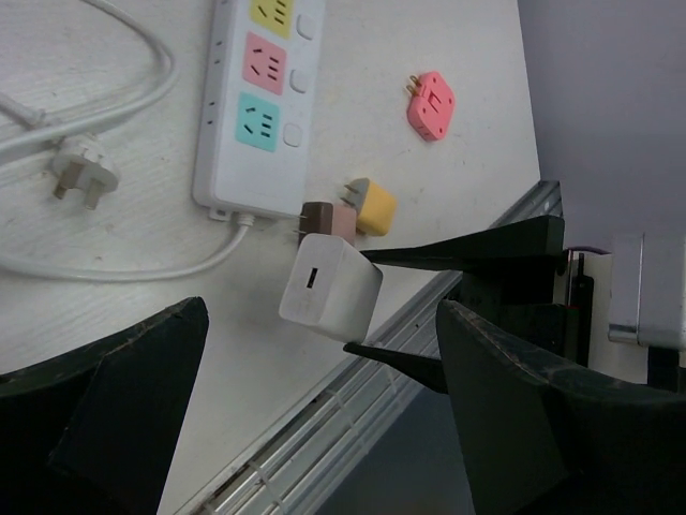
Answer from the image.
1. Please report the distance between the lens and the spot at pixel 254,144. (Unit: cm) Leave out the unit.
29.4
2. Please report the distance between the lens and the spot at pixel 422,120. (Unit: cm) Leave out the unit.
45.1
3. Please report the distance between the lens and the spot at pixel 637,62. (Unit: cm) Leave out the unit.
59.5
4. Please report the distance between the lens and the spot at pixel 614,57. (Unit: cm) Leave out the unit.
60.8
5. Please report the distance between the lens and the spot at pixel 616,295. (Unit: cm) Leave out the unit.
15.5
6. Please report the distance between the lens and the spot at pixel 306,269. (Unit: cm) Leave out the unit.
24.7
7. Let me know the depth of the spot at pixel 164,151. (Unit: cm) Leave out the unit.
28.1
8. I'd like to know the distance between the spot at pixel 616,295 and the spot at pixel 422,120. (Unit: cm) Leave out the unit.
33.8
